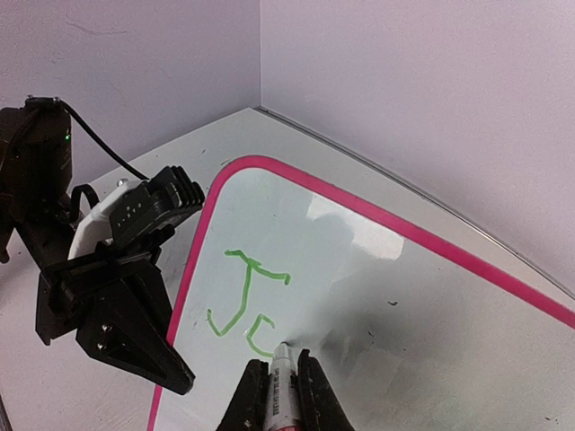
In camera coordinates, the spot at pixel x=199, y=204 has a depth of 16.4 cm.
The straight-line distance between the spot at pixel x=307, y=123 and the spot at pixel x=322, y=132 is 4.7 cm.
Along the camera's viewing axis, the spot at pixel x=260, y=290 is 14.0 cm out.
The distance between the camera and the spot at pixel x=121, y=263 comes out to 18.5 cm.
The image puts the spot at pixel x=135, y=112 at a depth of 56.0 cm.
